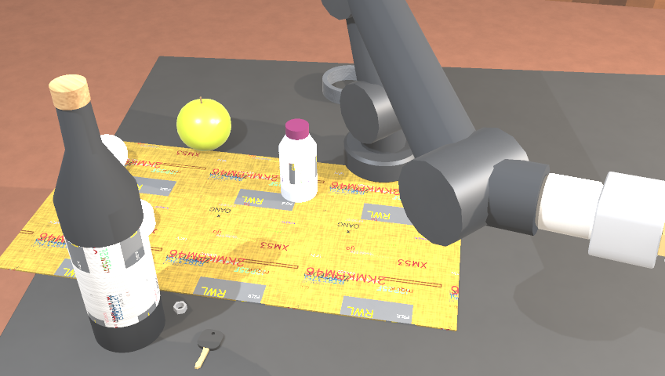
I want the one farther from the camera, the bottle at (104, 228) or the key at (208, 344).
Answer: The key is further away.
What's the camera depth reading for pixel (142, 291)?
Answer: Its depth is about 70 centimeters.
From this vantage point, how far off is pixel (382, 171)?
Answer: I'd estimate 95 centimeters.
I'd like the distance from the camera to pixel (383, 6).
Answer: Depth: 79 centimeters.
